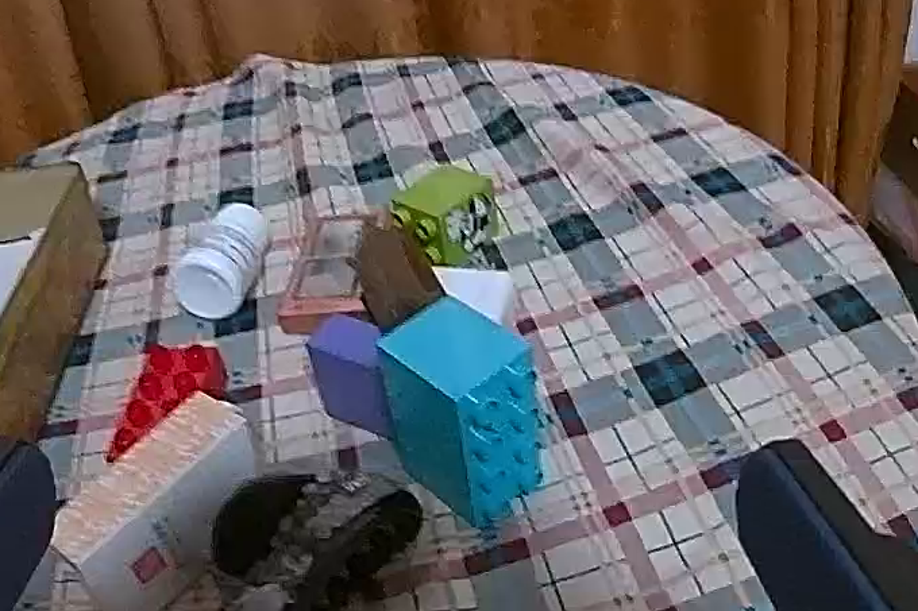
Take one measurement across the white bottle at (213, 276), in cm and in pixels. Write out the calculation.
Real span ≈ 5.8 cm
Edges: (186, 309), (264, 218)
Span in pixels = sqrt((264 - 186)^2 + (309 - 218)^2) = 120 px
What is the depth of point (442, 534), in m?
0.259
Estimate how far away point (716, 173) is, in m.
0.395
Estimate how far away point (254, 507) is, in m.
0.238
